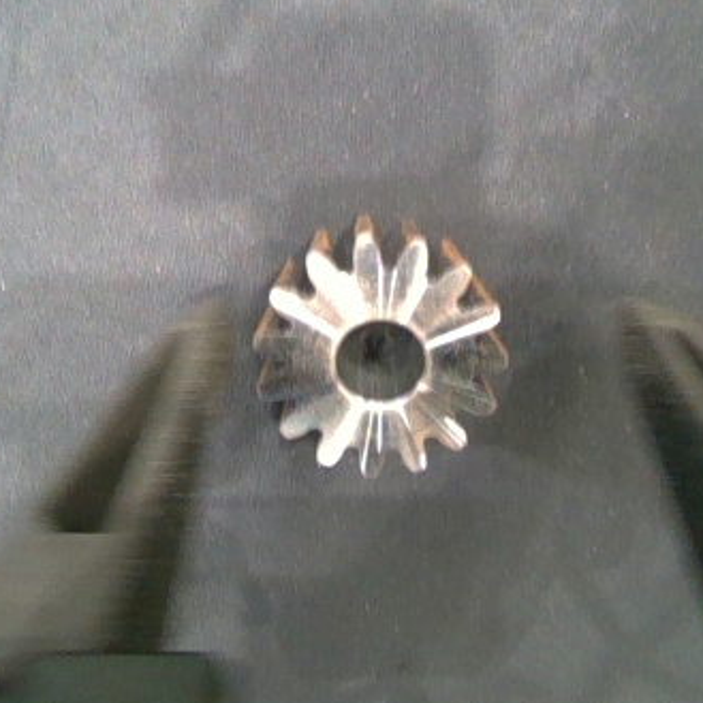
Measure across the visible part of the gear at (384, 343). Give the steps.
Real size ≈ 3.8 cm
Edges: (313, 430), (459, 253)
Size in the image = sqrt((459 - 313)^2 + (430 - 253)^2) = 229 px
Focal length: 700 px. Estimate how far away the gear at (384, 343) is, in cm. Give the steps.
Distance from the camera = focal length * real size / size in the image = 700 * 3.8 / 229 = 11.6 cm
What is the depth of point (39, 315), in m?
0.138
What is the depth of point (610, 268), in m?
0.134
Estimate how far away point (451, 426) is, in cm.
11.4
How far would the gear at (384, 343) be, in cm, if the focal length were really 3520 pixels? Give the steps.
Distance from the camera = focal length * real size / size in the image = 3520 * 3.8 / 229 = 58.4 cm
